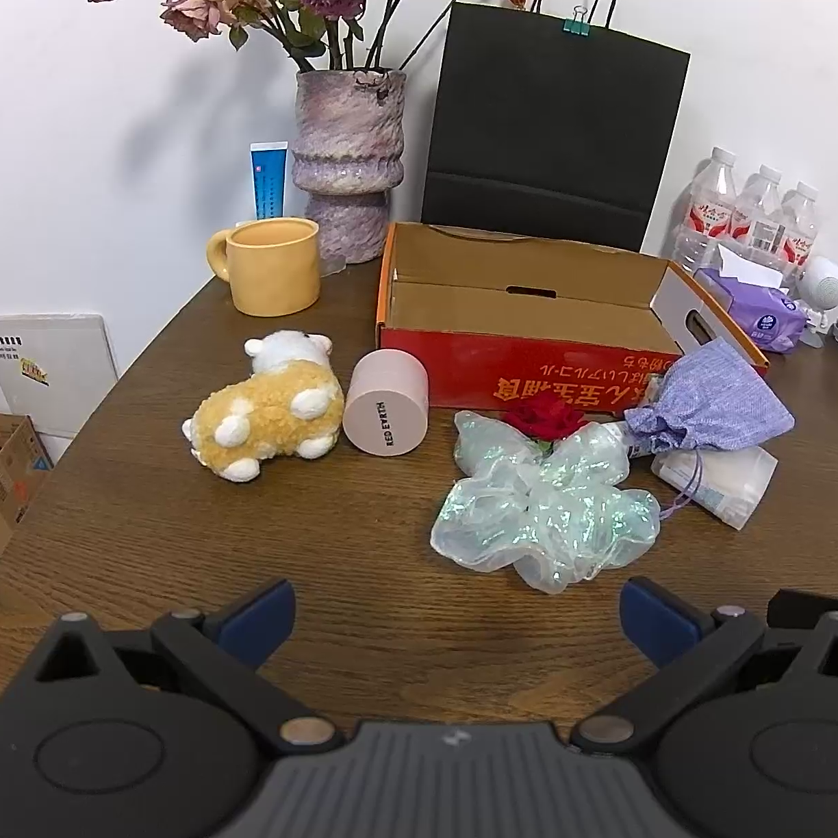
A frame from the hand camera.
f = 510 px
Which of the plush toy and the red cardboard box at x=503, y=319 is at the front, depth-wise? plush toy
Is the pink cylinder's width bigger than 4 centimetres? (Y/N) Y.
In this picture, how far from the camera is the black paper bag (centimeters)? 44.5
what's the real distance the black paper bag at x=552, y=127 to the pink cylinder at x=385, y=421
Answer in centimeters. 37.0
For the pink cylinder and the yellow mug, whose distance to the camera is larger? yellow mug
